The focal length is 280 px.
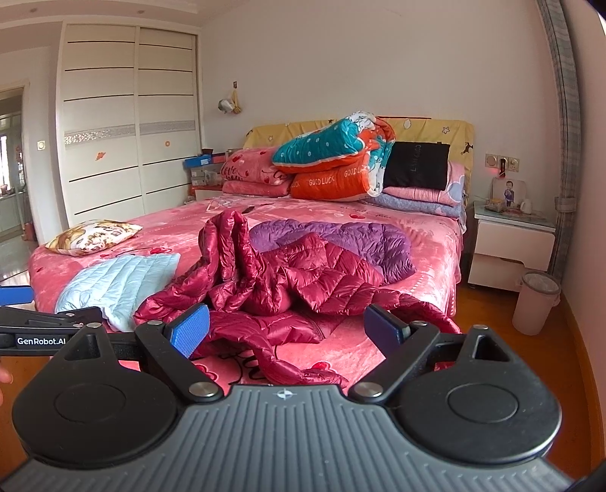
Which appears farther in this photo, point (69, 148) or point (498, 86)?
point (69, 148)

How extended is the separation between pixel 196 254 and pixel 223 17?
113.88 inches

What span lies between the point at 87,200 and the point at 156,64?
5.026 feet

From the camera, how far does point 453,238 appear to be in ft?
3.89

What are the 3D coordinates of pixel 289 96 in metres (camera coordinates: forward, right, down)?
(2.209, -0.020, -1.285)

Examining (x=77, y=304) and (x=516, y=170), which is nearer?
(x=77, y=304)

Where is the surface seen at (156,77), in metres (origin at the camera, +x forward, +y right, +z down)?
(2.256, -1.378, -1.705)

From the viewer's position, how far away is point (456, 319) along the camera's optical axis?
118.9 centimetres

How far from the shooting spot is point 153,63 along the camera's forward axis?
2.18m

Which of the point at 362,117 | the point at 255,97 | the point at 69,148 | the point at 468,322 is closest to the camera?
the point at 468,322

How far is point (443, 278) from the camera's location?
85.2 cm

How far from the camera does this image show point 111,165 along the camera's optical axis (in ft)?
7.03

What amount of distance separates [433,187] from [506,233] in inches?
19.42

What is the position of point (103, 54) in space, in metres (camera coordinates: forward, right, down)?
(1.714, -1.744, -1.765)

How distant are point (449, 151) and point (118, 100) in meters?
2.77

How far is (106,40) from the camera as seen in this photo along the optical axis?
1.67m

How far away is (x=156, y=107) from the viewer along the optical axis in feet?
7.76

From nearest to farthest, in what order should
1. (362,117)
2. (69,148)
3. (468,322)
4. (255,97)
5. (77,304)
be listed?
(77,304), (468,322), (362,117), (69,148), (255,97)

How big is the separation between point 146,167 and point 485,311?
9.755ft

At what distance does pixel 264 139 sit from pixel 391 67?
127.9 cm

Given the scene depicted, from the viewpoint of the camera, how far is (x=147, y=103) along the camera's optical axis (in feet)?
7.49

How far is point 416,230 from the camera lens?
1127mm

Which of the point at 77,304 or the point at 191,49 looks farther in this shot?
the point at 191,49
